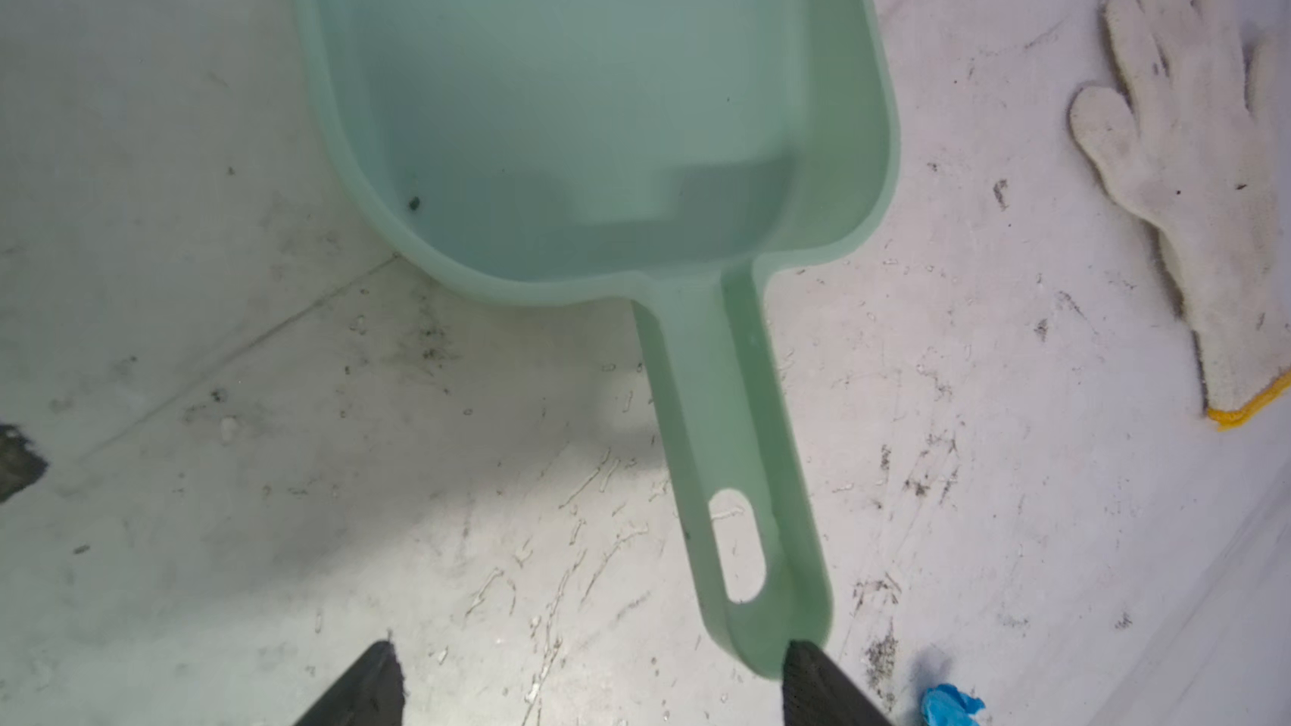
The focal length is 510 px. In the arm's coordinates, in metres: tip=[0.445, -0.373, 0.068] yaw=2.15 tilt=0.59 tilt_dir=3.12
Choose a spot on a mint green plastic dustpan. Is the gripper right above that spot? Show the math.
Mint green plastic dustpan: at (594, 108)
Going straight down, the gripper lands at: (534, 591)
Error right in the image ≈ 0.015 m
Error up in the image ≈ 0.119 m
Image right, in the arm's axes = (cos(yaw), sin(yaw)) = (cos(2.15), sin(2.15)) = (-0.547, 0.837)
Image up, in the arm's axes = (-sin(yaw), cos(yaw)) = (-0.837, -0.547)
Move = error right × image right + error up × image up = 0.015 × (-0.547, 0.837) + 0.119 × (-0.837, -0.547) = (-0.108, -0.053) m
Target = tip + move = (0.445, -0.373) + (-0.108, -0.053) = (0.337, -0.426) m
Length of the move = √((-0.108)² + (-0.053)²) = 0.120 m
Lined up (within 0.02 m)? 0.120 ≥ 0.02, so no
